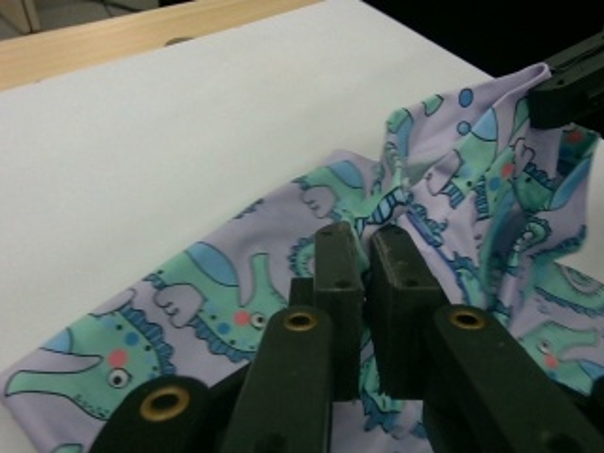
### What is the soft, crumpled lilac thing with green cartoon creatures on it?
It is a piece of printed fabric, possibly a garment.

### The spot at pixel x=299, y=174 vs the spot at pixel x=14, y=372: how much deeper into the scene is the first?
5 inches.

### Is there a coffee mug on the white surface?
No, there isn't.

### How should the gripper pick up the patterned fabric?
Pinch a fold gently and lift slowly.

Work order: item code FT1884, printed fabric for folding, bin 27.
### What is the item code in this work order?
The item code is FT1884.

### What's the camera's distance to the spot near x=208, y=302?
9 inches.

